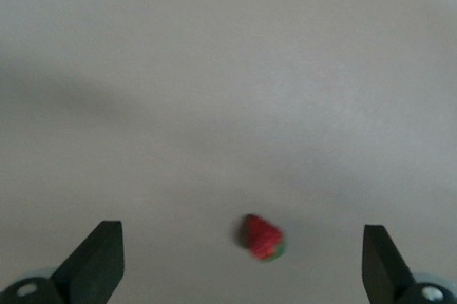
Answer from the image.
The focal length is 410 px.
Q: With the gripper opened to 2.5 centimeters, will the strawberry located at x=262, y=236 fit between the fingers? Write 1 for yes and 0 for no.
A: 0
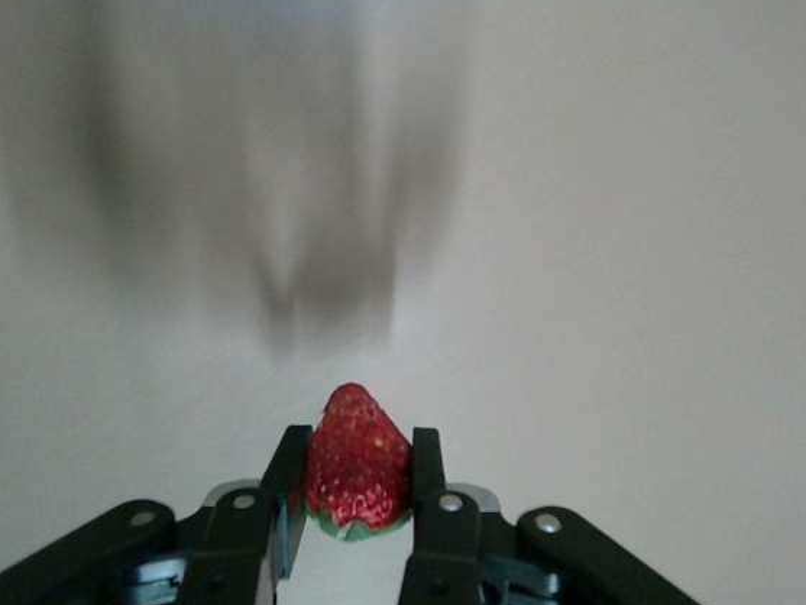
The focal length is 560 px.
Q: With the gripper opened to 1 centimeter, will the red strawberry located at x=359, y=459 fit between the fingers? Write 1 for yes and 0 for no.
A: 0
